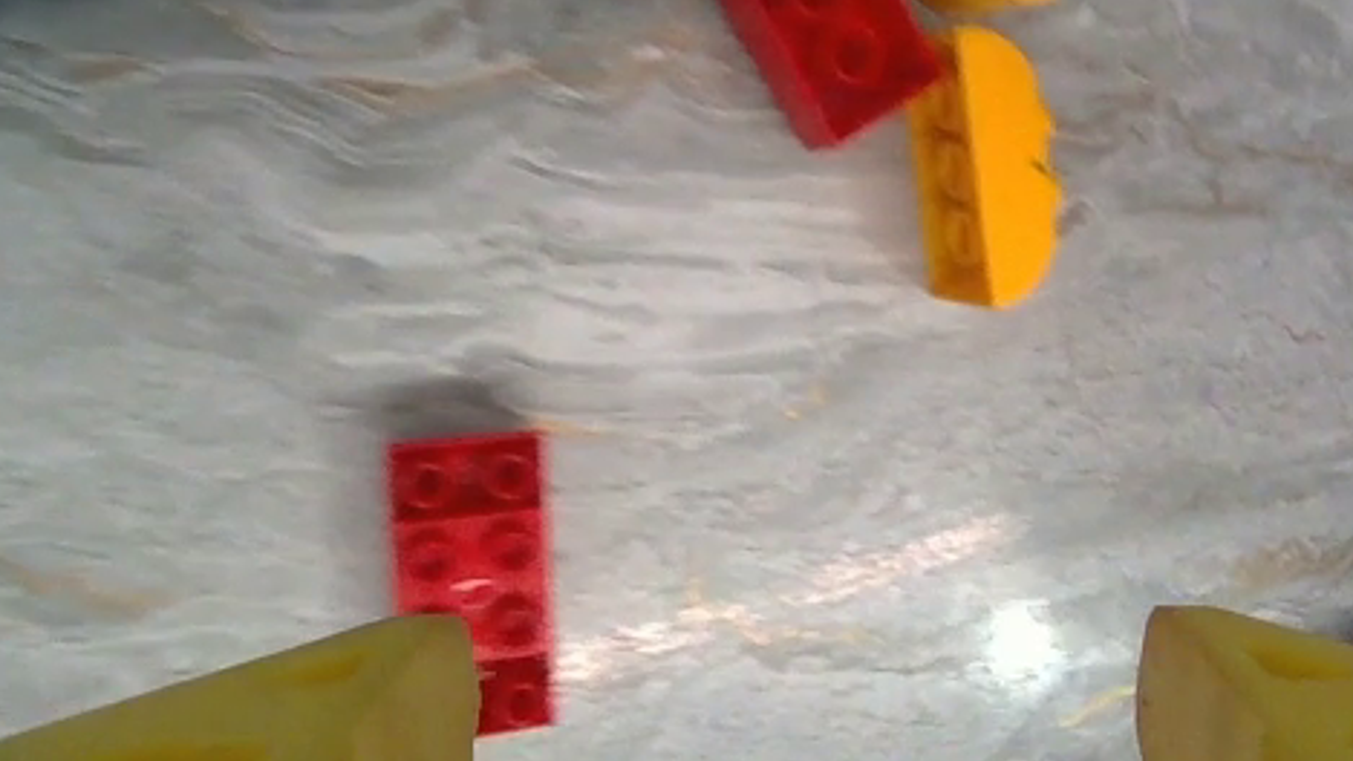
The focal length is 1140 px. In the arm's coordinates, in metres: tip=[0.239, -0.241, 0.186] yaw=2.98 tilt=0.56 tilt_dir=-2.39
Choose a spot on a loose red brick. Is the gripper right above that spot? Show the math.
Loose red brick: pixel (471, 572)
Spot straight below the gripper: (532, 401)
Gap right in the image ≈ -0.015 m
Gap up in the image ≈ -0.032 m
Image right, in the arm's axes = (cos(yaw), sin(yaw)) = (cos(2.98), sin(2.98)) = (-0.987, 0.161)
Image up, in the arm's axes = (-sin(yaw), cos(yaw)) = (-0.161, -0.987)
Move = gap right * image right + gap up * image up = -0.015 * (-0.987, 0.161) + (-0.032) * (-0.161, -0.987) = (0.020, 0.029) m
Target = tip + move = (0.239, -0.241) + (0.020, 0.029) = (0.259, -0.212) m
Length of the move = sqrt(0.020^2 + 0.029^2) = 0.035 m
Lined up (within 0.02 m)? 0.035 >= 0.02, so no
